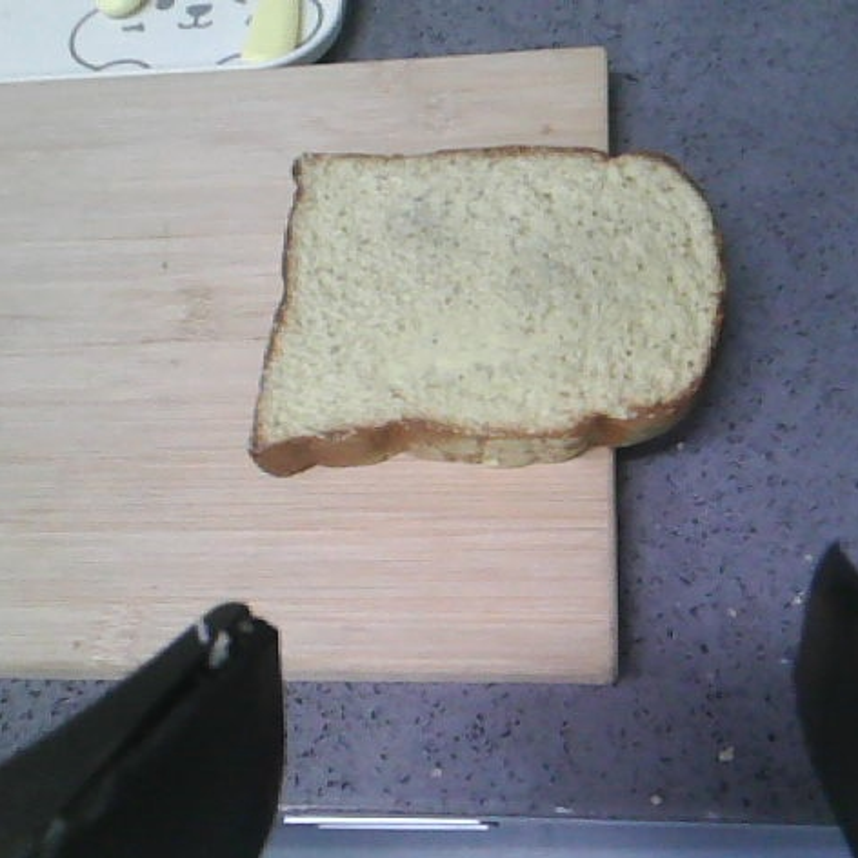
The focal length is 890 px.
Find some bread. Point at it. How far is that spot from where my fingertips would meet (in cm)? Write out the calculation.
Where the fingertips would meet: at (537, 660), depth ≈ 11.7 cm
Bread: at (506, 308), depth ≈ 27.7 cm
Forward = object depth - fingertip depth = 27.7 - 11.7 = 16.0 cm
Right of the fingertips ≈ -0.6 cm
Down from the fingertips ≈ -6.5 cm
Straight-line distance = √(forward² + right² + down²) = √(16.0² + (-0.6)² + (-6.5)²) = 17.3 cm
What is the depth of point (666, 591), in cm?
26.5
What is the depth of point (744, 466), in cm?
28.0
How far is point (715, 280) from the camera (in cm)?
27.3
